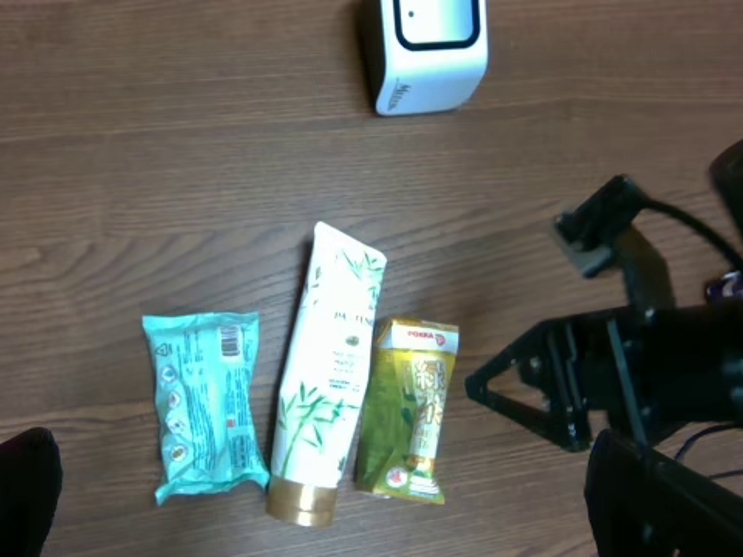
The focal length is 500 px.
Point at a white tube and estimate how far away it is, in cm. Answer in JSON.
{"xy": [328, 362], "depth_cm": 36.7}
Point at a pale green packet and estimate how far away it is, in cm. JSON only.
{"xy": [205, 345], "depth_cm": 36.5}
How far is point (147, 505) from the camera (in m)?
0.36
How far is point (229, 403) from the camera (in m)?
0.36
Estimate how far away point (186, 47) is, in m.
0.43
